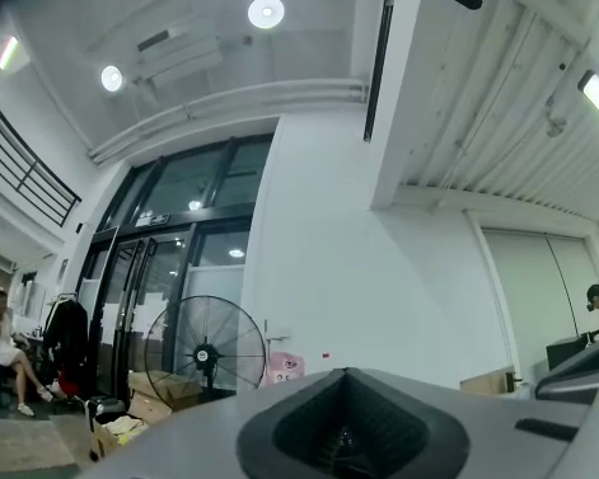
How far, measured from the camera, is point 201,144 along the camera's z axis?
3.58 metres

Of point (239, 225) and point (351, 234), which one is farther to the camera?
point (239, 225)

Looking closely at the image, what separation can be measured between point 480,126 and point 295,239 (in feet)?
6.14

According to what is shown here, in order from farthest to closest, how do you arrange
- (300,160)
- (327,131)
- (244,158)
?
(244,158)
(327,131)
(300,160)

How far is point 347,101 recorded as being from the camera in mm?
3001

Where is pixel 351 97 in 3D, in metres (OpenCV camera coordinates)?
(0.771, -2.481, 2.928)

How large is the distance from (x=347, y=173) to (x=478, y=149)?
136.1cm

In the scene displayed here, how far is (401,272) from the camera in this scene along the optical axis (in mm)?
1424

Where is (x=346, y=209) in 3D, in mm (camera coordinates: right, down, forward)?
(449, -305, 1844)

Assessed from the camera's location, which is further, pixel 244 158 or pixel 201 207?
pixel 244 158

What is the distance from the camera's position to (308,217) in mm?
1843

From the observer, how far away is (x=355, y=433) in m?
0.07

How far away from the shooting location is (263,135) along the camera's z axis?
3446 mm

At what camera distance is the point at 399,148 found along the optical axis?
1214mm

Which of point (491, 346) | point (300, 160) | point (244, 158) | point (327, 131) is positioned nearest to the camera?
point (491, 346)

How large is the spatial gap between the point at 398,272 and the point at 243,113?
3740 mm

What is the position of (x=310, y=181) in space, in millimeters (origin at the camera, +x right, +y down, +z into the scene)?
(113, -643, 2115)

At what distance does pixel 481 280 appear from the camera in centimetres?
125.8

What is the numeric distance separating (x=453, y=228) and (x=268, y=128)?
3290 mm

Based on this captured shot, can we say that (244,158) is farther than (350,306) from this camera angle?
Yes

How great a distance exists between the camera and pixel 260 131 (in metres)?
3.39

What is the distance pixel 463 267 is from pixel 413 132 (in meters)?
1.26

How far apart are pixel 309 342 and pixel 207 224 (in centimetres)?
189.9
